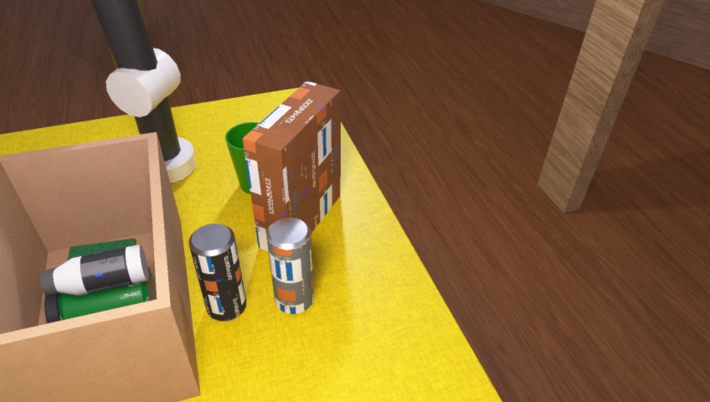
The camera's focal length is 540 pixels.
To pick up the can at pixel (x=218, y=271), how wide is it across?
[A] 20 centimeters [B] 10 centimeters [C] 5 centimeters [D] 3 centimeters
C
To pick up the bottle at pixel (x=96, y=272), how wide is it across?
[A] 4 centimeters [B] 8 centimeters [C] 16 centimeters
A
